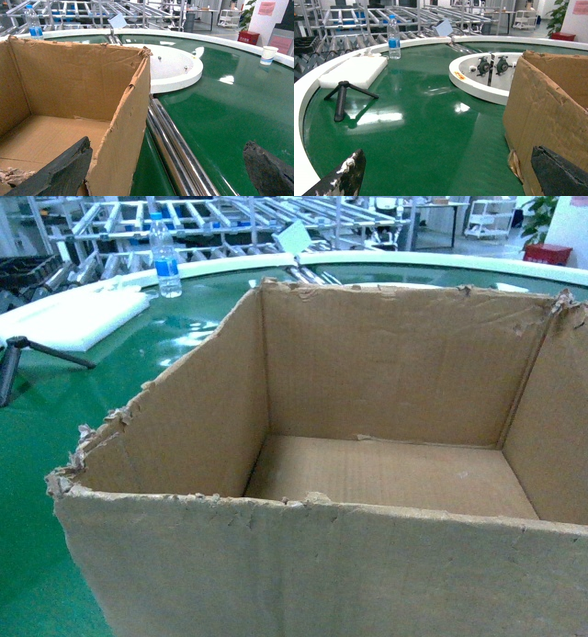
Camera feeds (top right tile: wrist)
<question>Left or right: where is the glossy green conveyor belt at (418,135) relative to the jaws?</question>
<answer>left</answer>
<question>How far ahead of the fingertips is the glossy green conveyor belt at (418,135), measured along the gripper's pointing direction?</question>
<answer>about 32.1 cm</answer>
